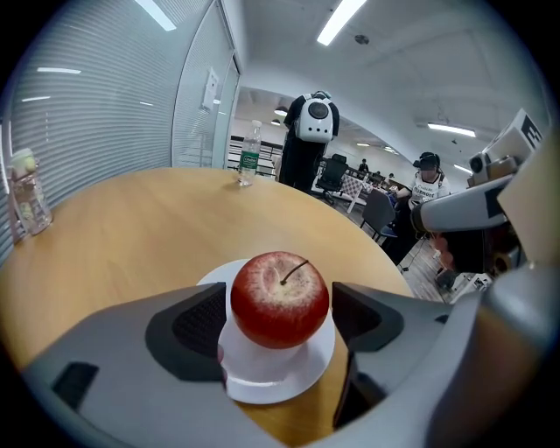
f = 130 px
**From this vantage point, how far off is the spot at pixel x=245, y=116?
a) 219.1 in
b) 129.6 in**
b) 129.6 in

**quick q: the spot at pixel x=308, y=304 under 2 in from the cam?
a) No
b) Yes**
a) No

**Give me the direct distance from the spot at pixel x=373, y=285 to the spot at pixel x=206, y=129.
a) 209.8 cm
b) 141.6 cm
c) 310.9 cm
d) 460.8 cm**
a) 209.8 cm

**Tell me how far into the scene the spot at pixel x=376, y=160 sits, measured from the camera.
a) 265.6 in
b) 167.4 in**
b) 167.4 in

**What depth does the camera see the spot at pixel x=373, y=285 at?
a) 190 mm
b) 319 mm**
a) 190 mm

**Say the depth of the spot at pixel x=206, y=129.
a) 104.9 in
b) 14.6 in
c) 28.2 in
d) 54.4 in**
d) 54.4 in

